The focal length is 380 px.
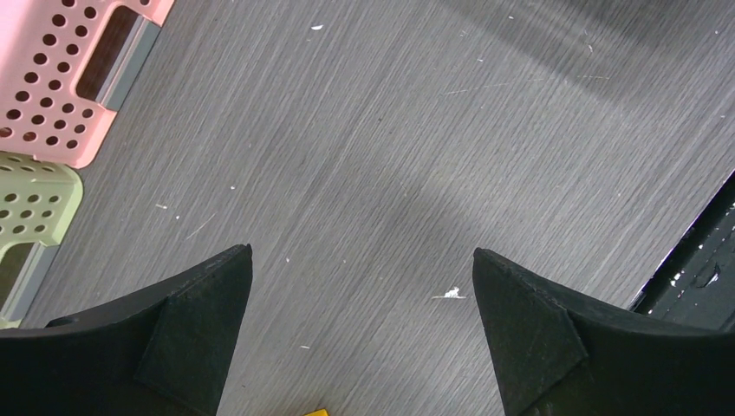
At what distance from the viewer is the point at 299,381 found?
0.963ft

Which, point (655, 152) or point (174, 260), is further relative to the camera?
point (174, 260)

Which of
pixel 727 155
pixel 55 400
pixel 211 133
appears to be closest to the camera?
pixel 55 400

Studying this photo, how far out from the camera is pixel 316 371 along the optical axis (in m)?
0.291

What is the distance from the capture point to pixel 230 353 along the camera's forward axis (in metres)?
0.127

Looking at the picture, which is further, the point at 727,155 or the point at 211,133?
the point at 211,133

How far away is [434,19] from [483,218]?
0.480ft

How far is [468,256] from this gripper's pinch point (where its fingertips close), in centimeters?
14.0

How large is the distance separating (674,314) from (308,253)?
0.253m

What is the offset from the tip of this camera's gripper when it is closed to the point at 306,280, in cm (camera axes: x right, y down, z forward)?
(-4.4, 3.6, 14.0)

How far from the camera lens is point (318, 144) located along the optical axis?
11.20 inches

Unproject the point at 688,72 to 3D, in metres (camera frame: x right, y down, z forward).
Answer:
(0.207, -0.089, 0.238)

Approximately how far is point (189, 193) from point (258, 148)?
0.071m

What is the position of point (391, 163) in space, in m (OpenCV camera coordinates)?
(0.018, -0.035, 0.275)

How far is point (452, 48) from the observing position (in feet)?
0.868

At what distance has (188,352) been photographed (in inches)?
3.80

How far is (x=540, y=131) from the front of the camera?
256 mm

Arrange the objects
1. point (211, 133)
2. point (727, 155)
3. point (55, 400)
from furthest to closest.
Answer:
1. point (211, 133)
2. point (727, 155)
3. point (55, 400)

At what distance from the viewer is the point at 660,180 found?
0.243m

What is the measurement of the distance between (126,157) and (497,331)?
0.325 metres

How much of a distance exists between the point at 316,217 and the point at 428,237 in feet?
0.280

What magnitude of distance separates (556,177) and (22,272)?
0.438 meters

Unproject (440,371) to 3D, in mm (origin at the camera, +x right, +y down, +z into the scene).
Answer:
(54, 118, 273)

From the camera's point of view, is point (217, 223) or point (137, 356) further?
point (217, 223)

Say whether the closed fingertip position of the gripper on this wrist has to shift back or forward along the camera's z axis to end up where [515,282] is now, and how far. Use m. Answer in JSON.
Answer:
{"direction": "back", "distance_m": 0.044}

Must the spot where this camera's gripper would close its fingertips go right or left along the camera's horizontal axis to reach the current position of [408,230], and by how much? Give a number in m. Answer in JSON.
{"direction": "right", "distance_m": 0.033}

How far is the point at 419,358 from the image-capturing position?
0.905 ft
